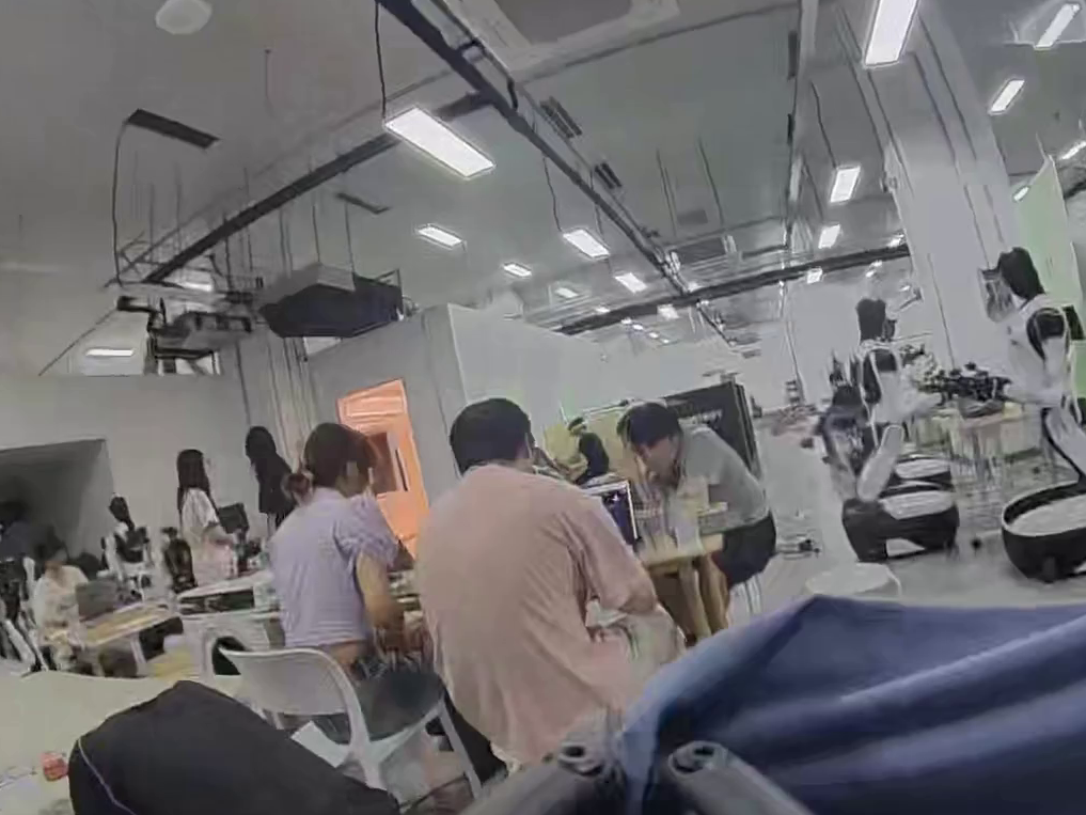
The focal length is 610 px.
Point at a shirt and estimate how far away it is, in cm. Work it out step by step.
Position in the image: (515, 552)
Edge pixels: (434, 656), (625, 543)
Size in pixels = sqrt((625 - 434)^2 + (656 - 543)^2) = 222 px
Real size ≈ 49.1 cm
Depth = focal length * real size / size in pixels = 610 * 49.1 / 222 = 134.9 cm
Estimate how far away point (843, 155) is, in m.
6.028
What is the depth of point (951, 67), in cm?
453.6
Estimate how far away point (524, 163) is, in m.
6.245
